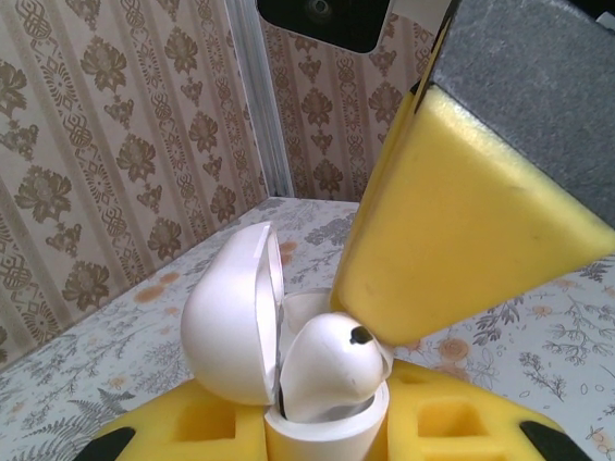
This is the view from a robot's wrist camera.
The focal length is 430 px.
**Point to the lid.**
(229, 320)

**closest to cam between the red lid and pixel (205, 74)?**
This photo doesn't show any red lid.

